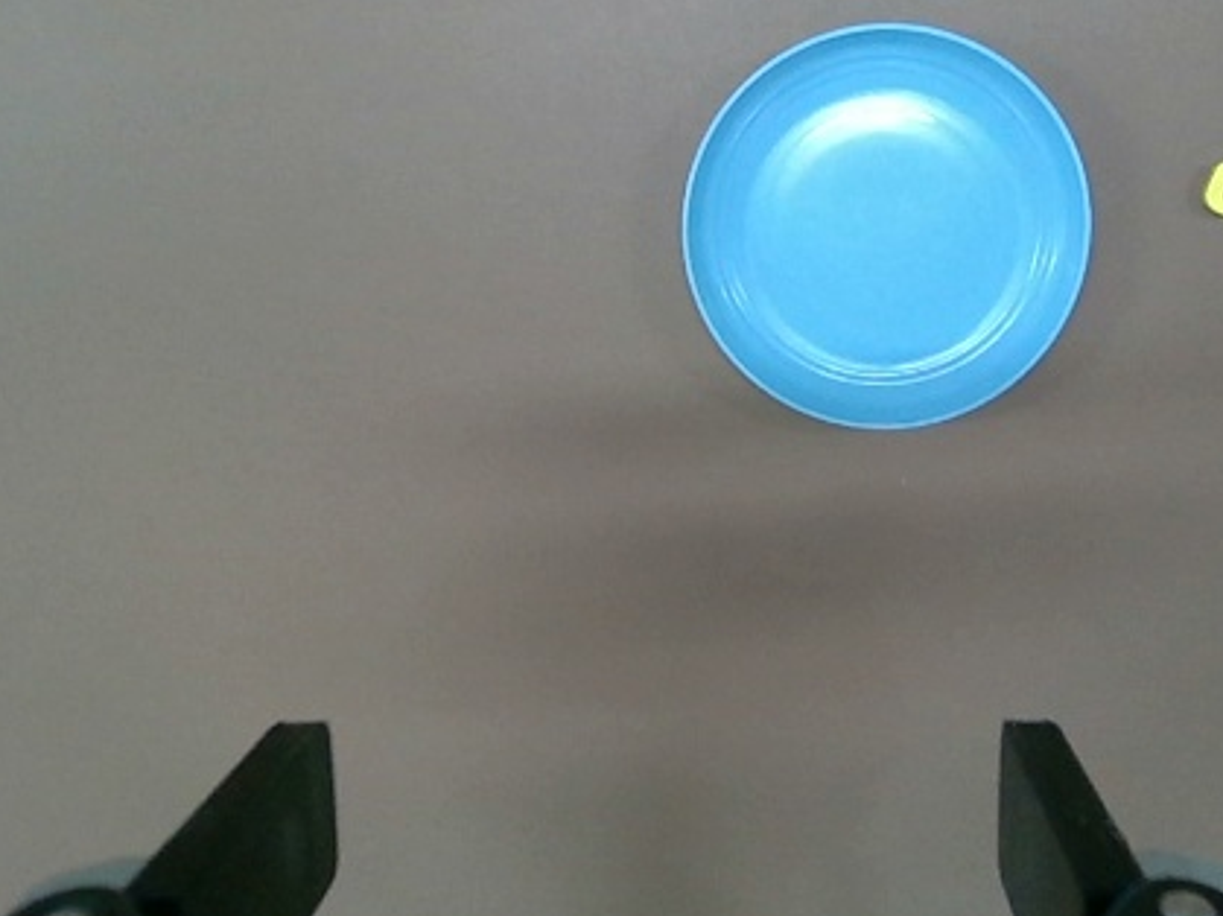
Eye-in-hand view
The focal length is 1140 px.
What distance separates the blue plate from the camera?
a) 13.8 inches
b) 22.2 inches
c) 5.3 inches
d) 8.6 inches
-> b
Planning a pinch grasp on the blue plate: how wide is it?
a) 7.7 inches
b) 10.9 inches
c) 5.4 inches
d) 3.8 inches
-> a
